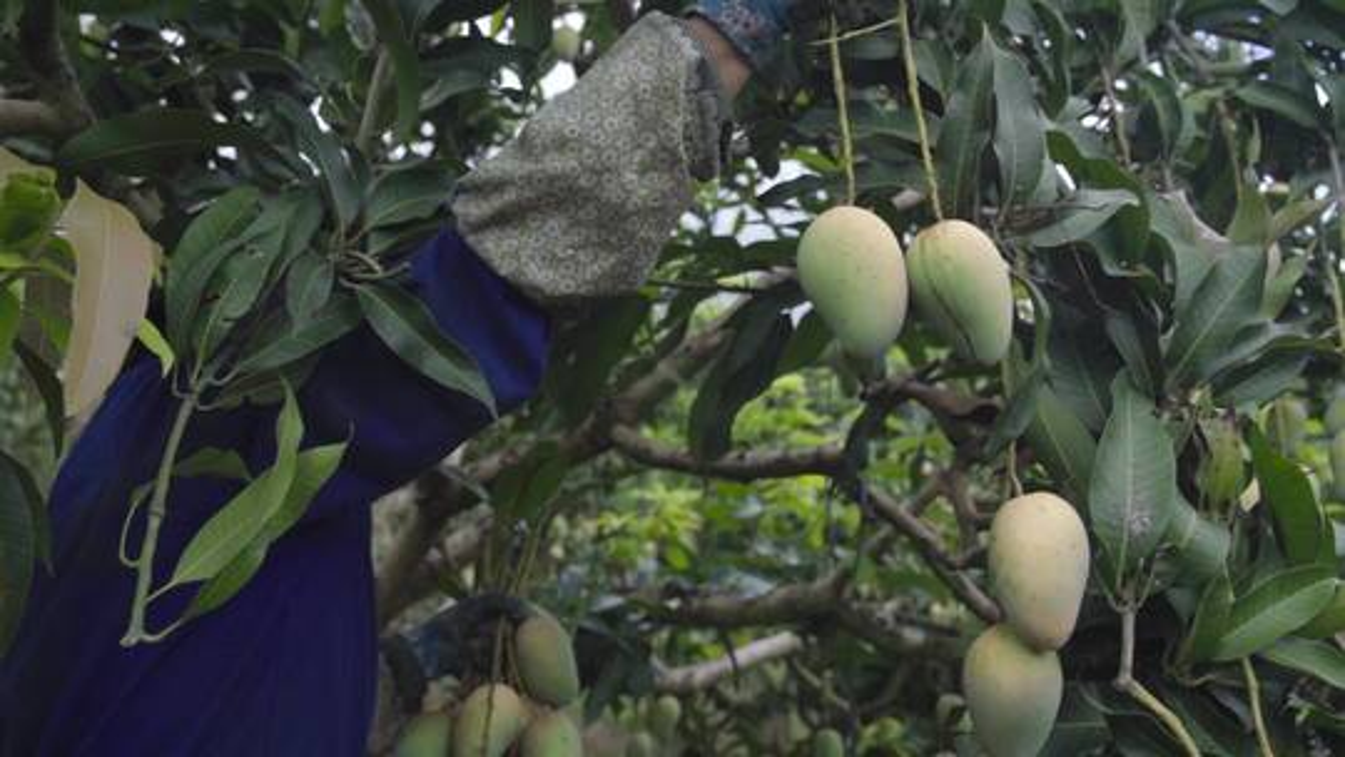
Question: Checking: how far is the thick branch at column 728, row 461 from my camera right now? Reply in plain English.
Answer: Around 8.7 ft.

Question: Checking: how far is the green leaf at column 155, row 140 from my camera right now? Reply in plain English.
Answer: Around 6.1 ft.

Question: Checking: how far is the elongated leaf at column 103, row 295 from my camera right now? Reply in plain English.
Answer: Around 5.1 ft.

Question: Checking: how far is the spot at column 1054, row 38 from my camera right now? Reply in plain English.
Answer: Around 6.4 ft.

Question: Checking: how far is the twig at column 843, row 113 from my camera right now? Reply in plain English.
Answer: Around 5.7 ft.

